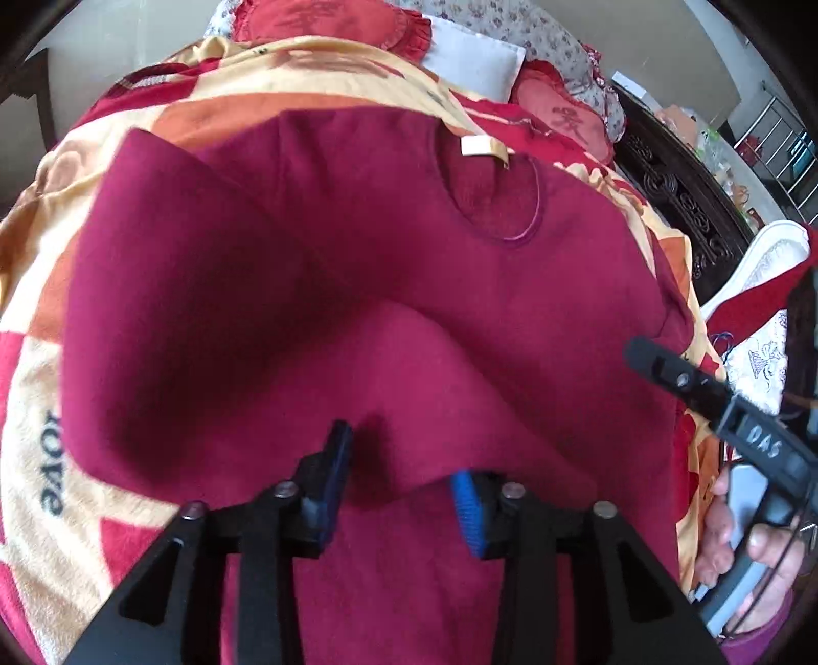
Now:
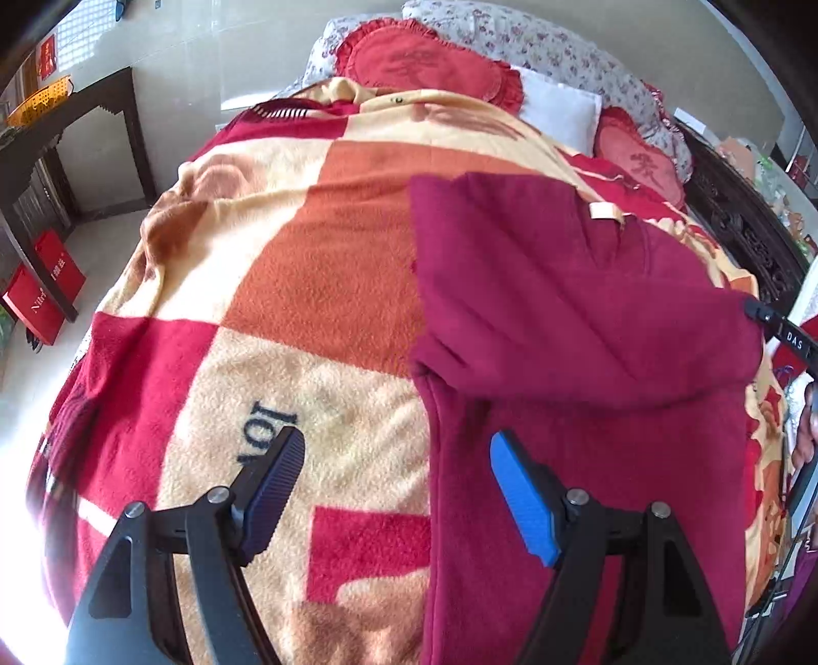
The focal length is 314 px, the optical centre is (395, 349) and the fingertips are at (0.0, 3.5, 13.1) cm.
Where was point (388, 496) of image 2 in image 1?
[157, 510]
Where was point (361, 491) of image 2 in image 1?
[134, 503]
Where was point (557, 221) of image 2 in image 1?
[404, 159]
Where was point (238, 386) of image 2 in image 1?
[37, 396]
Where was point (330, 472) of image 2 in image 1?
[107, 482]
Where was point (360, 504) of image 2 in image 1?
[133, 517]
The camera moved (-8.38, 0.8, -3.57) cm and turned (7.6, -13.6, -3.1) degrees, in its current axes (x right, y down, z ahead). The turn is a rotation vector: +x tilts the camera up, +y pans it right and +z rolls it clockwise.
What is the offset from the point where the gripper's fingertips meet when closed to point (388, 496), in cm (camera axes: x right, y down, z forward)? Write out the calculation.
Same point in image 1: (157, 510)
Lens distortion: too large to triangulate
Estimated depth ≈ 14.5 cm
Right of the camera ≈ -0.4 cm
Down from the camera ≈ 7.4 cm
Offset = (right, down, depth) - fingertips = (-0.4, 7.4, 14.5) - (0.0, 3.5, 13.1) = (-0.4, 3.9, 1.4) cm
Between the fingers? no
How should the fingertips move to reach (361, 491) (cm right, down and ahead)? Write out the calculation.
Same point in image 1: (134, 503)
Lens distortion: too large to triangulate
Estimated depth ≈ 14.5 cm
Right of the camera ≈ -1.7 cm
Down from the camera ≈ 7.1 cm
Offset = (right, down, depth) - fingertips = (-1.7, 7.1, 14.5) - (0.0, 3.5, 13.1) = (-1.7, 3.6, 1.4) cm
Between the fingers? no
